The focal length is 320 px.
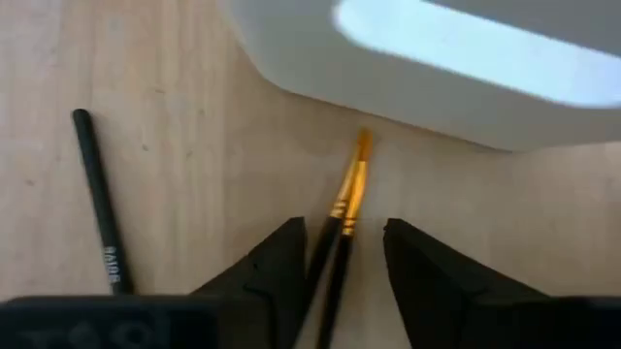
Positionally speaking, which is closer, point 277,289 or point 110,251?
point 277,289

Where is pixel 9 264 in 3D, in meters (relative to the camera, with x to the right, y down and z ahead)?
(-0.103, 0.030, 0.105)

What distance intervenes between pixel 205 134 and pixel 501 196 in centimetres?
10.4

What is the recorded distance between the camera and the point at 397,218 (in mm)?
104

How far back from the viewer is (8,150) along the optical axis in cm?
10.5

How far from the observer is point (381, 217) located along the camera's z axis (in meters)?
0.11

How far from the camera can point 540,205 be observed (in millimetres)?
109

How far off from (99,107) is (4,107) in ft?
0.10

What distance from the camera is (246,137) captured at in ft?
0.35

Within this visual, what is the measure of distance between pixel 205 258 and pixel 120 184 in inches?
1.49

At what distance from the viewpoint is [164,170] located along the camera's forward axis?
0.349 ft

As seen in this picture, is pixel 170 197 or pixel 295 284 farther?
pixel 170 197

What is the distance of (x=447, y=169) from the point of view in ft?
0.35

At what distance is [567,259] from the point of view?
109 mm

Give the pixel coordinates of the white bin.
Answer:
(408, 92)

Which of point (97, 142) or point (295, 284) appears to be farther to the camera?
point (97, 142)

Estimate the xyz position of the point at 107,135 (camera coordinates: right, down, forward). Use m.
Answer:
(-0.070, -0.014, 0.106)

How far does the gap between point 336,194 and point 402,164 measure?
2.5cm
